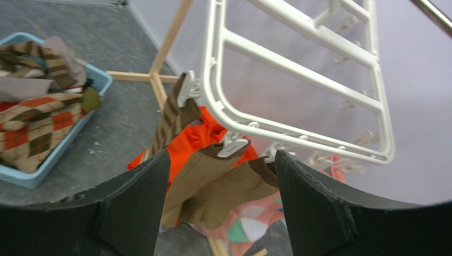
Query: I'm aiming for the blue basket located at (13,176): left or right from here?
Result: left
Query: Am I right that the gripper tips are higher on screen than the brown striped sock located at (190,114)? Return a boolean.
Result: false
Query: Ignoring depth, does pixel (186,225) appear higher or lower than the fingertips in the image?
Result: lower
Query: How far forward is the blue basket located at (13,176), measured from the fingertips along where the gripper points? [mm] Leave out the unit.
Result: 88
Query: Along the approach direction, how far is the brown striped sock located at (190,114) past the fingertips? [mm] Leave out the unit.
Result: 92
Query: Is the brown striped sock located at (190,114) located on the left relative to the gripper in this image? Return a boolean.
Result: true
